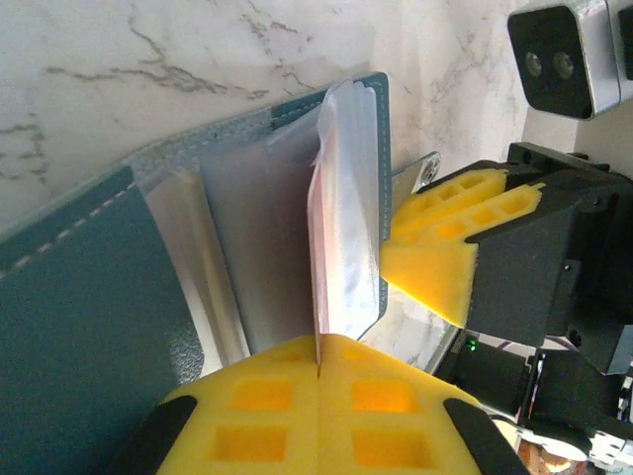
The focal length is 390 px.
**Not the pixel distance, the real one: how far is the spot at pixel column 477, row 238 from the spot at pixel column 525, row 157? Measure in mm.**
75 mm.

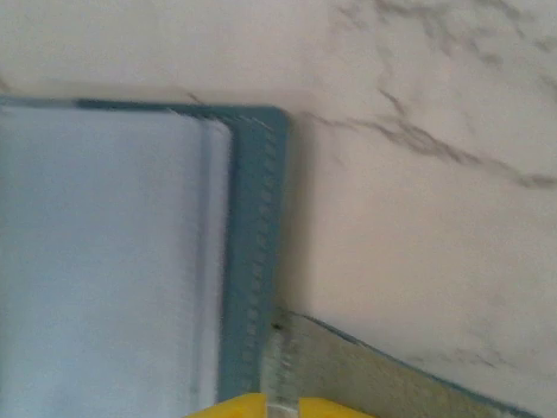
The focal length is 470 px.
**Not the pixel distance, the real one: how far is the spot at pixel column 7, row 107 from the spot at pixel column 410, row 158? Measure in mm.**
107 mm.

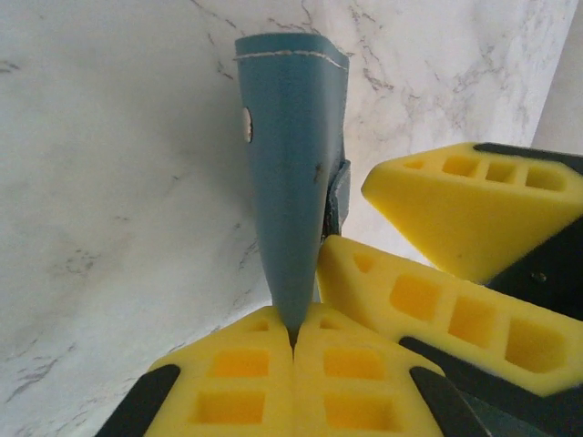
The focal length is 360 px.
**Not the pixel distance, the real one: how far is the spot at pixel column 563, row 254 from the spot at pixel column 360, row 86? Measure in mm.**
96 mm.

